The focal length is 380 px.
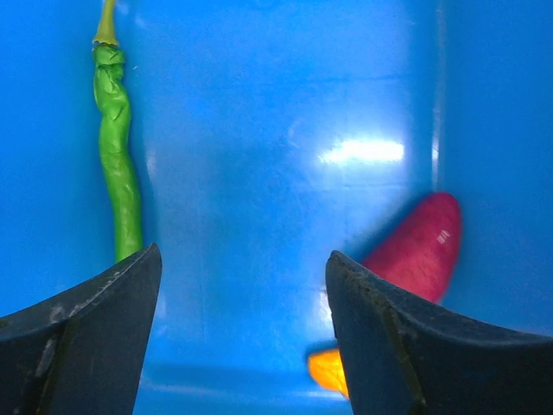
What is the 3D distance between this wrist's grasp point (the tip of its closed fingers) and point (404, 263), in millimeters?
128

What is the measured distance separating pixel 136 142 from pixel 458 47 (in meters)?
0.229

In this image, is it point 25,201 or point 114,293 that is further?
point 25,201

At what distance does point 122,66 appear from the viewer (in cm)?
26.2

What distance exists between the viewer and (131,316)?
10.9 cm

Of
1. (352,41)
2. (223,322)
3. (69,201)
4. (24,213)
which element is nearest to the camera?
(24,213)

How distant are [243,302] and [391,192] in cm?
13.6

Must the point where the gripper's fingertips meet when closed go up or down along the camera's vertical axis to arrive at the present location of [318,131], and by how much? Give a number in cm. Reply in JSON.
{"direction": "up", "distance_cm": 7.4}

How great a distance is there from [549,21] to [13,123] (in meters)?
0.266

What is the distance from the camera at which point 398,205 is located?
27.1 cm

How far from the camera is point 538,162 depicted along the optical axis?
18.4 centimetres

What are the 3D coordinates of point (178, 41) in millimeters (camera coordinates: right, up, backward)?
(-71, 120, -266)

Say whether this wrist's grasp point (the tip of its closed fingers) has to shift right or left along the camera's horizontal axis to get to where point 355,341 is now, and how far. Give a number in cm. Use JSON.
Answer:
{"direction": "right", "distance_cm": 3.6}

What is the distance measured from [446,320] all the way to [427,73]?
0.731ft

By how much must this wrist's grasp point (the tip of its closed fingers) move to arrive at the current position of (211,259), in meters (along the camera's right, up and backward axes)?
(-0.036, -0.020, -0.134)

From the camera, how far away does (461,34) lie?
0.795 feet

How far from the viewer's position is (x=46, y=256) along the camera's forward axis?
21.2cm

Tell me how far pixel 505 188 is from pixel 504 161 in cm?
1.5

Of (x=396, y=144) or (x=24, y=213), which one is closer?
(x=24, y=213)

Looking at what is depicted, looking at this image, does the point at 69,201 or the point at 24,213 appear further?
the point at 69,201

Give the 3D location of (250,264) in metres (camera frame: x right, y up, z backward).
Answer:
(-0.020, -0.043, -0.282)

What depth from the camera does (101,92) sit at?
25.5 cm

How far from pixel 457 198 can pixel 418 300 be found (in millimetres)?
181

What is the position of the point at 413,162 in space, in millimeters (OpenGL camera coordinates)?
(94, 31, -267)

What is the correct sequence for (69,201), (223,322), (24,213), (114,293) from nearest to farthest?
(114,293)
(24,213)
(69,201)
(223,322)

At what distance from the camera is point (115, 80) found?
25.7cm

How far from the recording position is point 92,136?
25.9 cm
